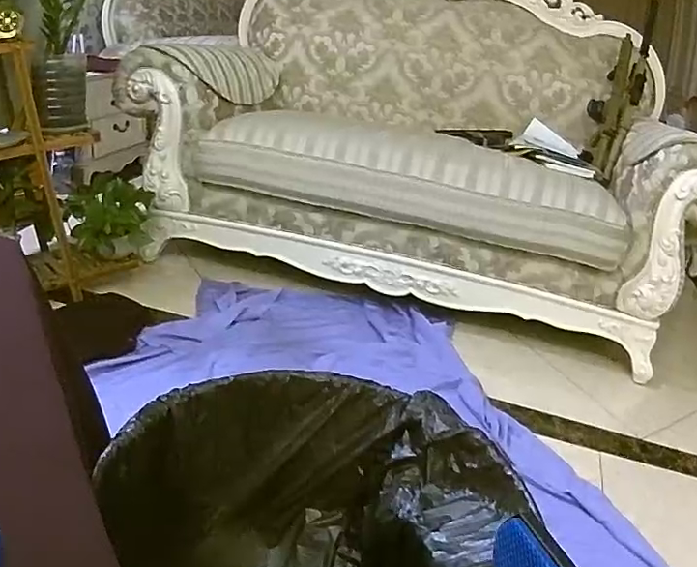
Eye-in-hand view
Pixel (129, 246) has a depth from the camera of 1.66 m.
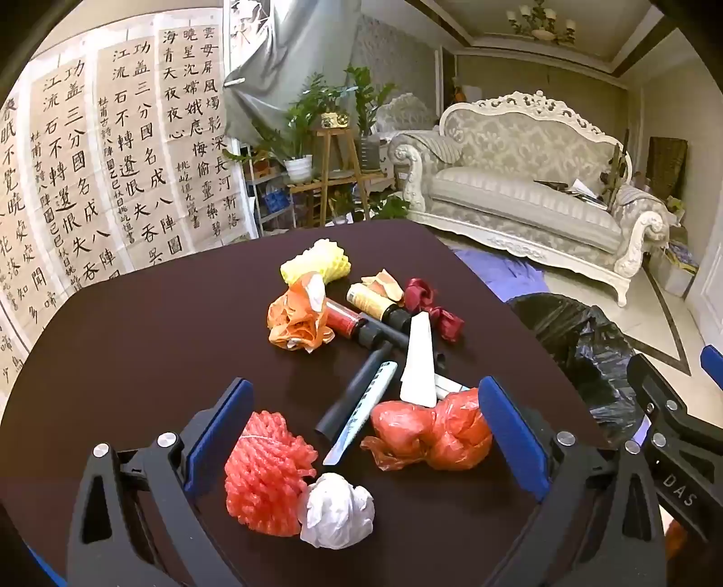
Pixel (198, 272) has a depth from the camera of 0.36 m.
